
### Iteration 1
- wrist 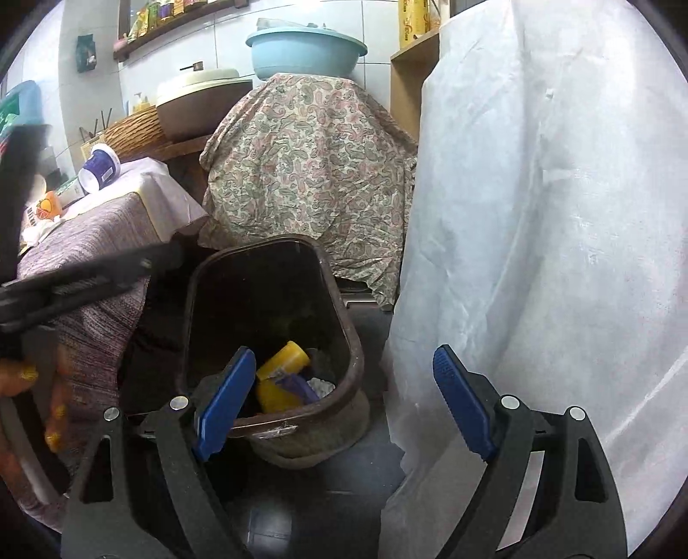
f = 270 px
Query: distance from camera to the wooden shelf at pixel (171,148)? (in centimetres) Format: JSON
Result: {"value_cm": 54.2}
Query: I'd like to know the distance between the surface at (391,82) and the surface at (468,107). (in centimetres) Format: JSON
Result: {"value_cm": 82.9}
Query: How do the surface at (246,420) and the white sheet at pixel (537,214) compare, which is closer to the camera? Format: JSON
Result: {"value": "white sheet at pixel (537,214)"}
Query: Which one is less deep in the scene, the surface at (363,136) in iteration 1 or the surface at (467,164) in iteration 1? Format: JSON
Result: {"value": "surface at (467,164) in iteration 1"}
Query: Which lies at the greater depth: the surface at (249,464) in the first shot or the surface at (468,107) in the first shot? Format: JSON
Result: {"value": "surface at (249,464) in the first shot"}

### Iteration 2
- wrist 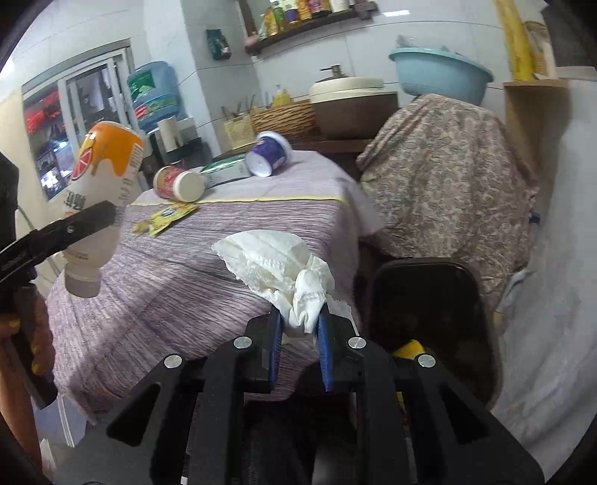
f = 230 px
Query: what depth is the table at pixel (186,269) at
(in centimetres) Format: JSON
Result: {"value_cm": 24.2}
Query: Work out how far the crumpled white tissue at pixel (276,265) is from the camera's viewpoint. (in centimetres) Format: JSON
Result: {"value_cm": 11.6}
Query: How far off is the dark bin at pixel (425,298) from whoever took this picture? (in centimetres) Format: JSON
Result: {"value_cm": 40.8}

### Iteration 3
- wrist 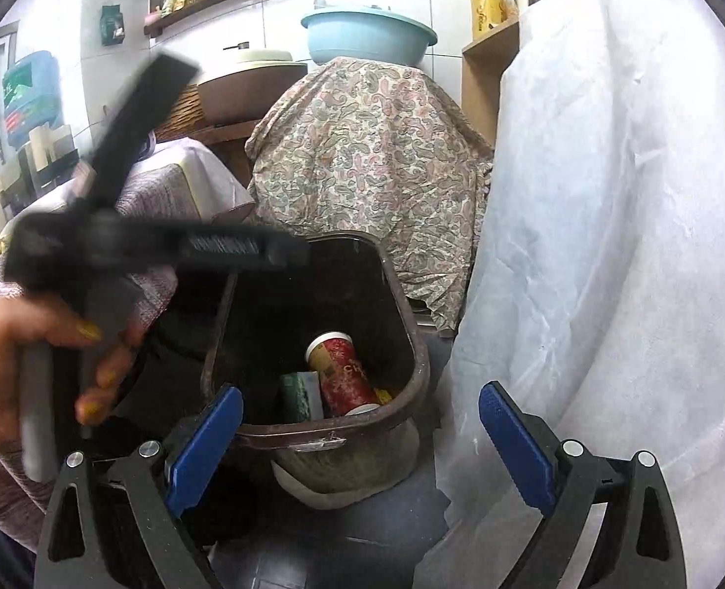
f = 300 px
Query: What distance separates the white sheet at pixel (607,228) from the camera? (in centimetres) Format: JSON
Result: {"value_cm": 15.7}
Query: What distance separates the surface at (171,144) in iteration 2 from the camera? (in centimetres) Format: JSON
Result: {"value_cm": 90.7}
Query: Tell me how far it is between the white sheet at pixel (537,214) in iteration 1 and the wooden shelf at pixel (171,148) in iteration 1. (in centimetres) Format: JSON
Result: {"value_cm": 78.1}
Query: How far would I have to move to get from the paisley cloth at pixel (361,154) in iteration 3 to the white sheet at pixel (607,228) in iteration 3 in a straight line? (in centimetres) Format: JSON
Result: {"value_cm": 53.1}
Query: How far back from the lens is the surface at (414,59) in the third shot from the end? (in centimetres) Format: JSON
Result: {"value_cm": 64.9}
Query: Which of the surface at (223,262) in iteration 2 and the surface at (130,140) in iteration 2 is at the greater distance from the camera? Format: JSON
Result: {"value": "surface at (223,262) in iteration 2"}
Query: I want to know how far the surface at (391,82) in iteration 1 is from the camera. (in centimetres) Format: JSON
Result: {"value_cm": 80.1}
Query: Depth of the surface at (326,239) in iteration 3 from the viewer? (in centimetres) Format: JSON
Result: {"value_cm": 43.3}
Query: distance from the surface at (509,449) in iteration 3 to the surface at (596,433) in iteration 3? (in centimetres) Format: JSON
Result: {"value_cm": 10.1}
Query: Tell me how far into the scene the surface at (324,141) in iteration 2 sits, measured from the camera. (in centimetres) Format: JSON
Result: {"value_cm": 66.3}
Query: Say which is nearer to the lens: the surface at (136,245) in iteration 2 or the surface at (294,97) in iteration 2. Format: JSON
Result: {"value": "surface at (136,245) in iteration 2"}
